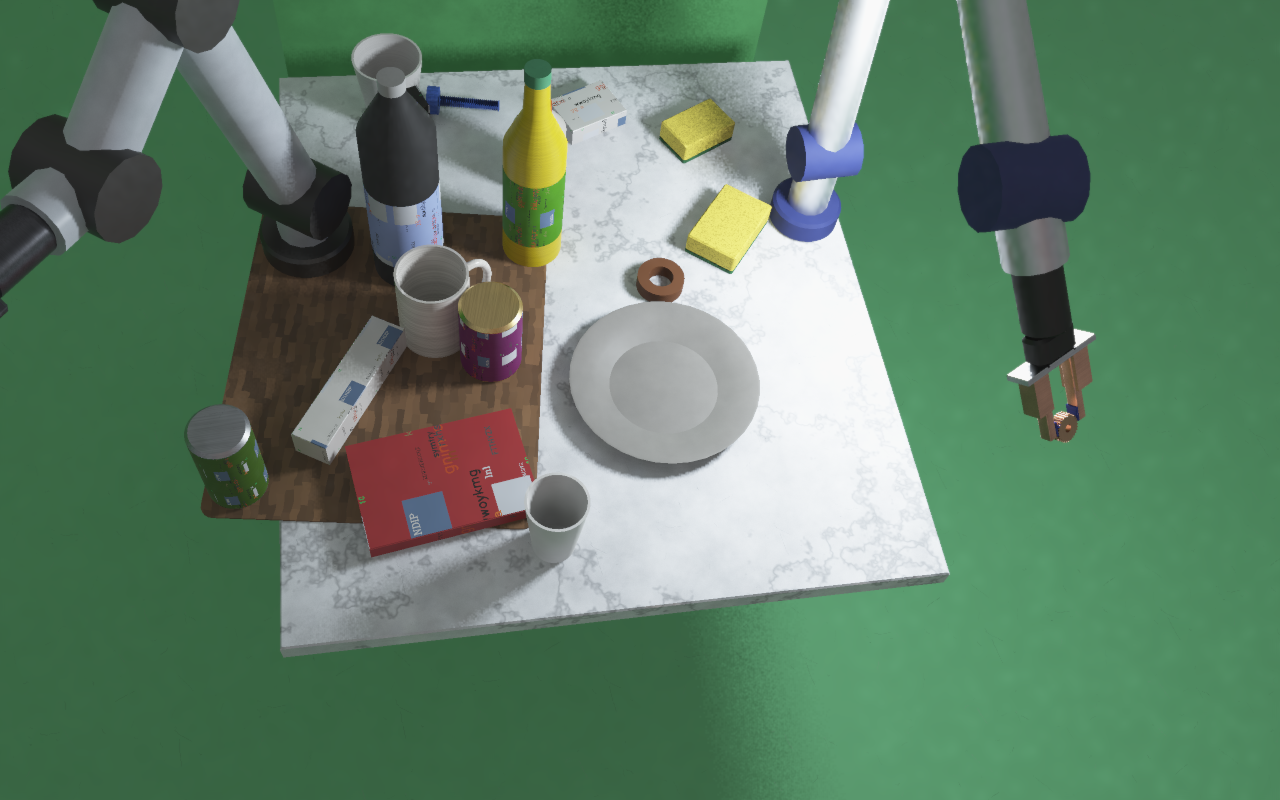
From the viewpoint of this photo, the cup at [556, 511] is 131 cm away.
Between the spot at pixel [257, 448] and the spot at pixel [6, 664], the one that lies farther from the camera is the spot at pixel [6, 664].
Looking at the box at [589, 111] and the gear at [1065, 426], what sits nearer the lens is the gear.
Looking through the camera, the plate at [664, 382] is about 144 cm away.
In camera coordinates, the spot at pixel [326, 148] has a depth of 159 cm.
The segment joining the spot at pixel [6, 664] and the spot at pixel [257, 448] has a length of 98 cm.
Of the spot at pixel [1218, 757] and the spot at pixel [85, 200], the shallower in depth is the spot at pixel [85, 200].
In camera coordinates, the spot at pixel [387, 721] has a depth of 193 cm.
